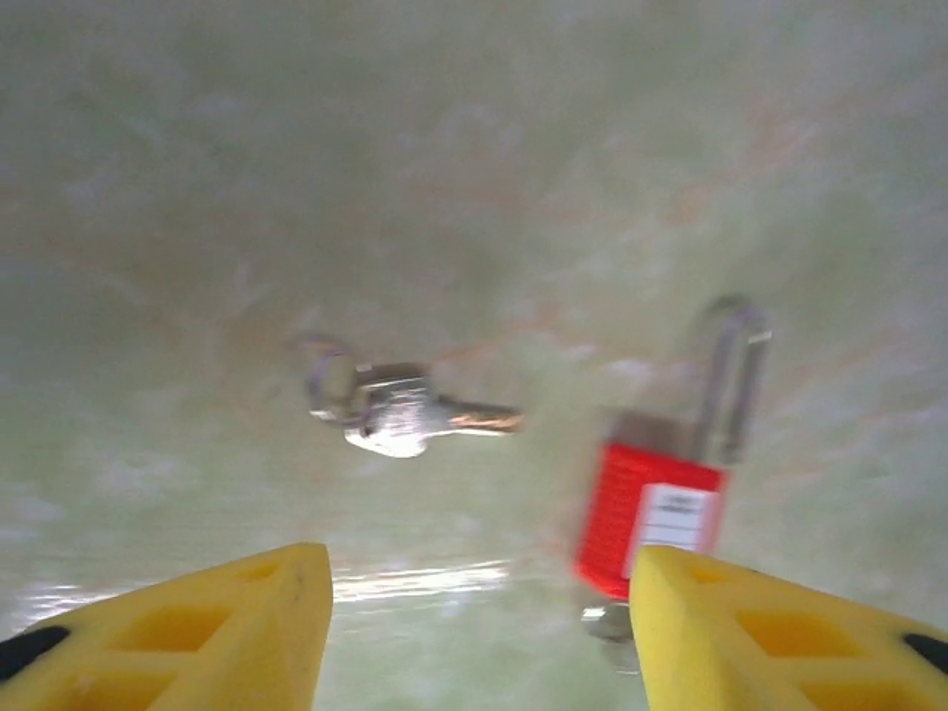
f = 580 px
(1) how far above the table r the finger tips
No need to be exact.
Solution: The tool tip's height over the table is 71 millimeters.
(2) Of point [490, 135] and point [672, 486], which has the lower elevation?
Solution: The one that's lower is point [490, 135].
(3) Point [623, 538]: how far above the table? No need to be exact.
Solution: Relative to the table, the height of point [623, 538] is 19 millimeters.
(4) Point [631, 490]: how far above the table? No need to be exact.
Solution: Measured up from the table, point [631, 490] is at 18 millimeters.
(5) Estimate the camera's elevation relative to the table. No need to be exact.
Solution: The camera is 154 millimeters above the table.
